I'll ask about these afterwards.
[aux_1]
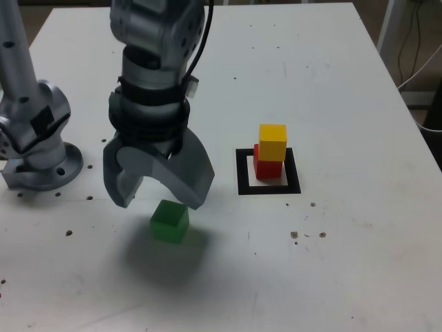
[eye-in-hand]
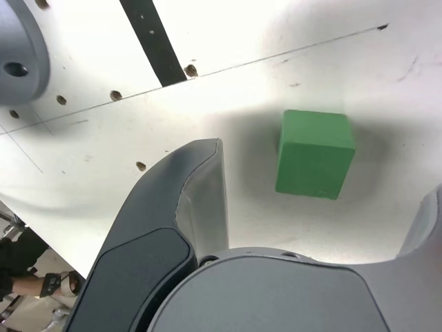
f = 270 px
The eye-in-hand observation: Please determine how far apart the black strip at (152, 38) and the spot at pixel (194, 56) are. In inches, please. 1.1 inches
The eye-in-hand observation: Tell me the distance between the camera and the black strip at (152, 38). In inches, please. 6.7 inches
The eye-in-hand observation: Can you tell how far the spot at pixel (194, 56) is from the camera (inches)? 6.8 inches
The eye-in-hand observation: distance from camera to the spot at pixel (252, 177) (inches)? 8.8 inches
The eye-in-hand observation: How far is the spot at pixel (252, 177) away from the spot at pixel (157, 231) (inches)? 6.1 inches
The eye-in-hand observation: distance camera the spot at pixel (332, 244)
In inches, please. 10.0 inches
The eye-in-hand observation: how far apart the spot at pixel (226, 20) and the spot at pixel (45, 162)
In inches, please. 8.9 inches
